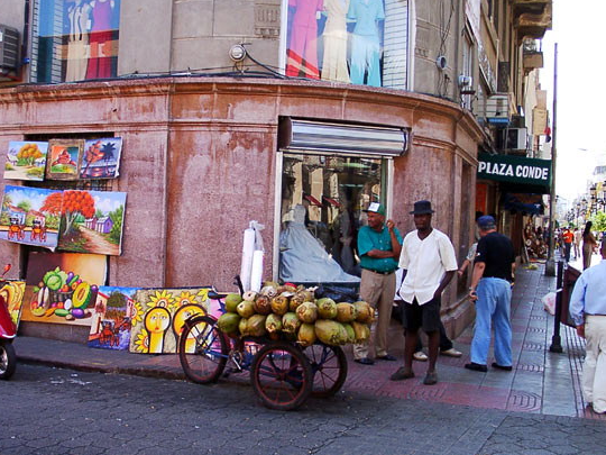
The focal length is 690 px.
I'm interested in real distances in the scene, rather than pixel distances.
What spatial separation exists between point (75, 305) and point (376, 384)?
4894mm

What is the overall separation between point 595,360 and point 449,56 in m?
6.10

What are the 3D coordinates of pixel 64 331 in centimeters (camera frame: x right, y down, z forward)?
(-361, 158, 1024)

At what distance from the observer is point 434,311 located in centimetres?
780

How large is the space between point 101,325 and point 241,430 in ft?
14.7

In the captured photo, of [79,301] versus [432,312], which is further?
[79,301]

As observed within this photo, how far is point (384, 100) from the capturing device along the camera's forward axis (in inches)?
394

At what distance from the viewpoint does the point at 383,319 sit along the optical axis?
922cm

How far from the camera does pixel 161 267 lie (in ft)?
32.3

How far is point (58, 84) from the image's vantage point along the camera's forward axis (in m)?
10.4

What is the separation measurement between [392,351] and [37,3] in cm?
798

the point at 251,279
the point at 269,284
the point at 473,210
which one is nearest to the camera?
the point at 269,284

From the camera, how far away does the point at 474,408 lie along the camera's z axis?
7047mm

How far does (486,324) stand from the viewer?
872 centimetres

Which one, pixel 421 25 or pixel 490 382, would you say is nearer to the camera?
pixel 490 382

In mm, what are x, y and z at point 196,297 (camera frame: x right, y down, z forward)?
(-1439, 944, 9261)

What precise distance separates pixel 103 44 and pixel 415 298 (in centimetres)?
639

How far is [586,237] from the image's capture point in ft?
66.6

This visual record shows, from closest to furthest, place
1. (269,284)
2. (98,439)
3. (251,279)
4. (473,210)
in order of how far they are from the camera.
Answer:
(98,439) < (269,284) < (251,279) < (473,210)

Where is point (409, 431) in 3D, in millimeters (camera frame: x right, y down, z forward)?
(939, 1813, 6155)

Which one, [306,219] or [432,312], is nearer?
[432,312]

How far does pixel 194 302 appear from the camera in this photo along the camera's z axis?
30.4 ft

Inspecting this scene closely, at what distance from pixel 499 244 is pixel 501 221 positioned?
14965 mm
